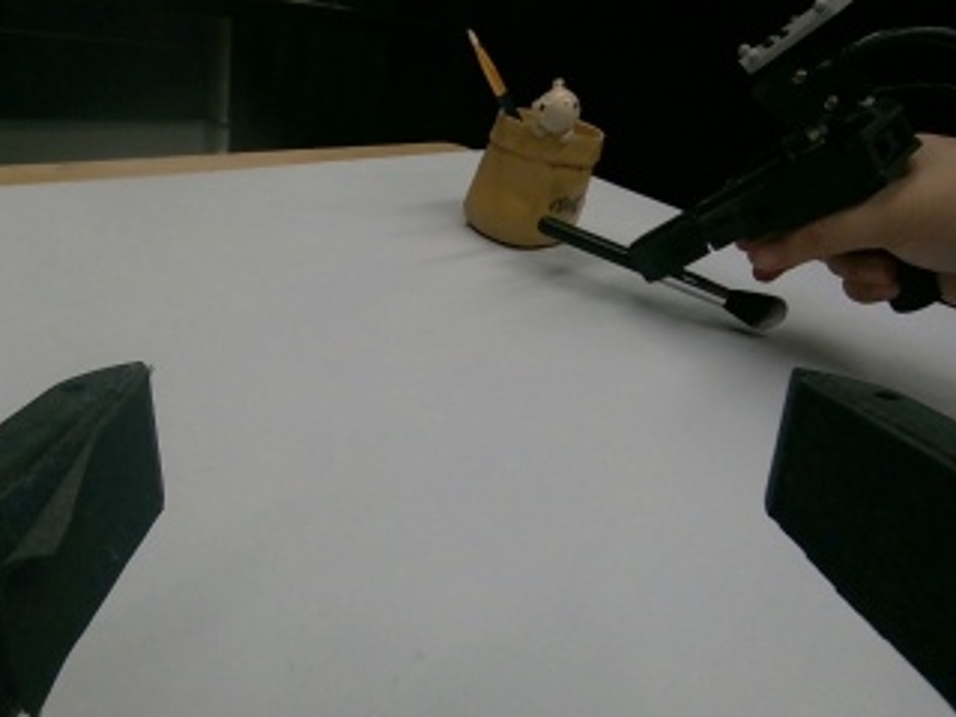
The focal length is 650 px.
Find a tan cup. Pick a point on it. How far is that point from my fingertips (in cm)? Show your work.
Where the fingertips would meet: pixel (453, 402), depth ~ 11.4 cm
Tan cup: pixel (530, 180), depth ~ 41.9 cm
Ahead = object depth - fingertip depth = 41.9 - 11.4 = 30.5 cm
Right of the fingertips ~ 7.5 cm
Down from the fingertips ~ -12.3 cm
Distance = sqrt(ahead**2 + right**2 + down**2) = sqrt(30.5**2 + 7.5**2 + (-12.3)**2) = 33.7 cm
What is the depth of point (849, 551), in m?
0.077
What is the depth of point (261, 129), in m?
1.954
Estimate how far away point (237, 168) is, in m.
0.510
